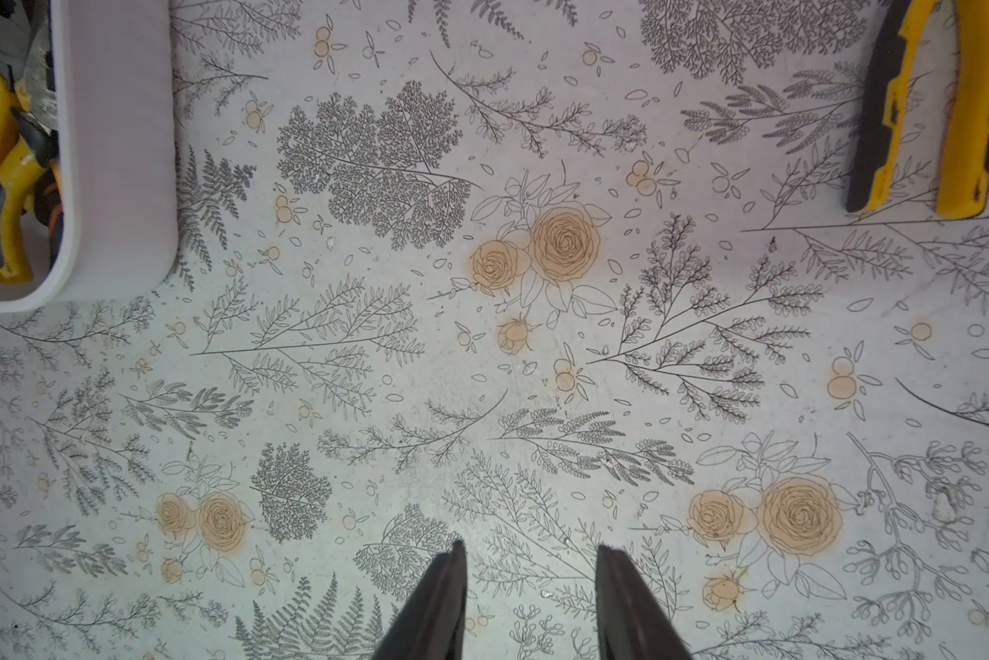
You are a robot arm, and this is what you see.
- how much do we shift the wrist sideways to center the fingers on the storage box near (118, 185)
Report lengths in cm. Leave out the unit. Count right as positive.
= -24.0
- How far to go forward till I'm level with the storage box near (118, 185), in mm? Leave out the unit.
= 184
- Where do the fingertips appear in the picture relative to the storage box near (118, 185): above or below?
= below
